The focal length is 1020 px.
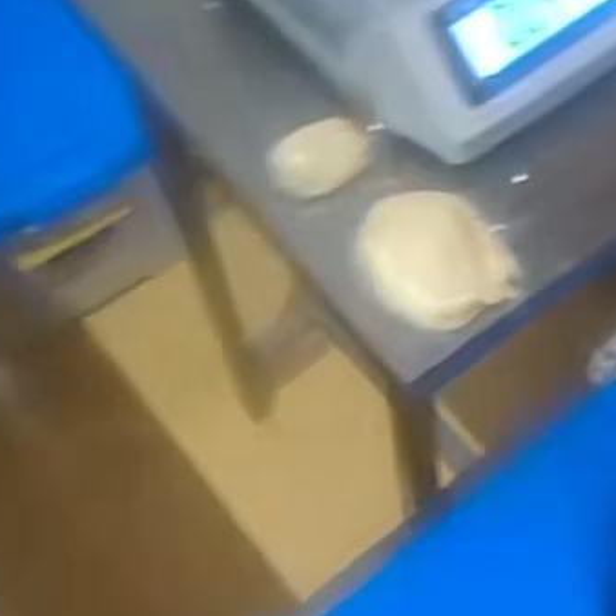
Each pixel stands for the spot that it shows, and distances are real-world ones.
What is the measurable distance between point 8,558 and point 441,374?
1201 millimetres

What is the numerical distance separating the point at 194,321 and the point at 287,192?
1136 mm

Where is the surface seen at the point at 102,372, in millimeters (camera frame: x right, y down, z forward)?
(-341, 108, 1723)

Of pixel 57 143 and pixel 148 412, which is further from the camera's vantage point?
pixel 57 143

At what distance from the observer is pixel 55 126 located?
196.4cm

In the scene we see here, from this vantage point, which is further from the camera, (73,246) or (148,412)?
(148,412)

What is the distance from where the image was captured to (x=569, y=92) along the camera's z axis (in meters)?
0.586

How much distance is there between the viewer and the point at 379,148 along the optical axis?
594mm

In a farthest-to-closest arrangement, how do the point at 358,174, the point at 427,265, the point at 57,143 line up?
the point at 57,143 → the point at 358,174 → the point at 427,265

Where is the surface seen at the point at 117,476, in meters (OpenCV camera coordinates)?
(-0.309, 0.275, 1.685)

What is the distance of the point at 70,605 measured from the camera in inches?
62.07

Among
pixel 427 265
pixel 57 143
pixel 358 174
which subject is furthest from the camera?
pixel 57 143

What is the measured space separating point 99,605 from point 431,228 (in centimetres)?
121.9

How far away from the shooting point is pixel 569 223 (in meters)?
0.580

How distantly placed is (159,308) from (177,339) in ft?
0.196

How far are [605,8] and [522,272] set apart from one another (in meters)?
0.168

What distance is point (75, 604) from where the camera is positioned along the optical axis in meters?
1.581

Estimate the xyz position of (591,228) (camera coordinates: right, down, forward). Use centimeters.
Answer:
(16.4, -4.6, 58.0)

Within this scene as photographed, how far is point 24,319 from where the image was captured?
207.6 cm

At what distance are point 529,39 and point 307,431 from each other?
0.957 meters

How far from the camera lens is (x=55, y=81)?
190.9 cm

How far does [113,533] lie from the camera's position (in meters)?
1.656

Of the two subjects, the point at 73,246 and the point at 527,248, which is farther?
the point at 73,246
